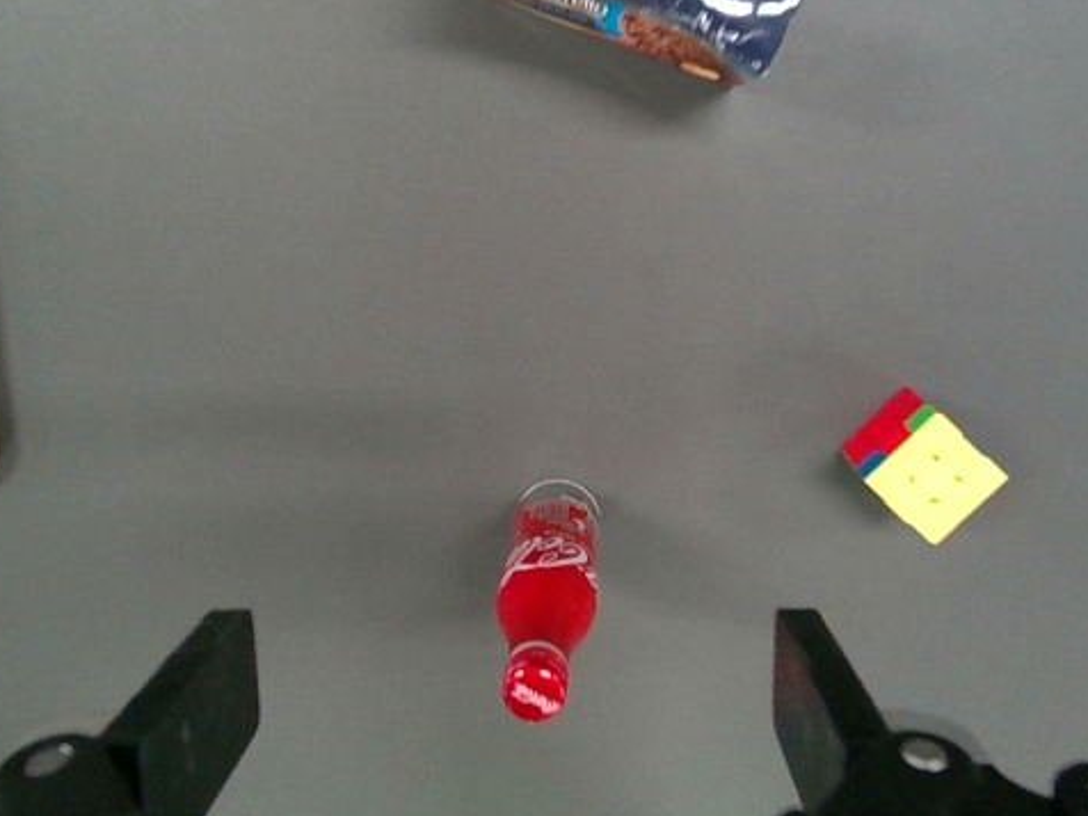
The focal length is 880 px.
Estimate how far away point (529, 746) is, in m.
0.592
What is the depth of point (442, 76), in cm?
50.7
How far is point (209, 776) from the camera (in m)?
0.122
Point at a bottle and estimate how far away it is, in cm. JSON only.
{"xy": [547, 584], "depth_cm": 43.4}
